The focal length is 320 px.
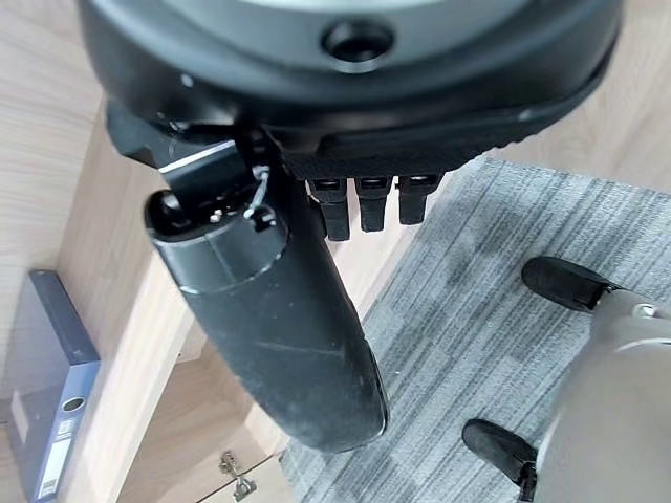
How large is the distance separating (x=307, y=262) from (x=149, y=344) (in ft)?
1.170

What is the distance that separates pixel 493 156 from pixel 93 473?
794 millimetres

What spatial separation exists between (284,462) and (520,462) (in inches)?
20.85

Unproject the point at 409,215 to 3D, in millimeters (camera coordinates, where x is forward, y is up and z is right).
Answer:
(142, 21, 33)

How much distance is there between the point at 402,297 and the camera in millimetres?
675

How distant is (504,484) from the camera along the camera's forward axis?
0.567m

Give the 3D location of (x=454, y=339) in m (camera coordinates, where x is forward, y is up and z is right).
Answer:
(0.620, -0.153, 0.234)

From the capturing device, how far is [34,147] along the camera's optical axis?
0.404 m

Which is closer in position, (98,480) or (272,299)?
(272,299)

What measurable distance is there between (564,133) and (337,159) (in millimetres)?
631

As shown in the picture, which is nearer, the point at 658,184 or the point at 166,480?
the point at 658,184

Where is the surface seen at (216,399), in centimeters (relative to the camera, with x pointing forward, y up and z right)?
(81.1, -35.6, -30.4)

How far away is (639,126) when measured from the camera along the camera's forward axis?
47.3 cm

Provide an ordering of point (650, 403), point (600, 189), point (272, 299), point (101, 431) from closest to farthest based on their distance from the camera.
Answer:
point (272, 299) < point (650, 403) < point (101, 431) < point (600, 189)

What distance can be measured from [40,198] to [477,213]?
0.699 metres

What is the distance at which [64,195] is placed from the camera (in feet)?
1.490

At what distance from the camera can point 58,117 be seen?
16.01 inches

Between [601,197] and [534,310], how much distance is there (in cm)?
20.8

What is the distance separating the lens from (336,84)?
4.4 centimetres

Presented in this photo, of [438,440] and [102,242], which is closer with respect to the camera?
[102,242]

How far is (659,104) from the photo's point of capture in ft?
1.497

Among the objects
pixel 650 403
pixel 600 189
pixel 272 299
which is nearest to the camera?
pixel 272 299

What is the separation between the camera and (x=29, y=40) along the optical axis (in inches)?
13.74
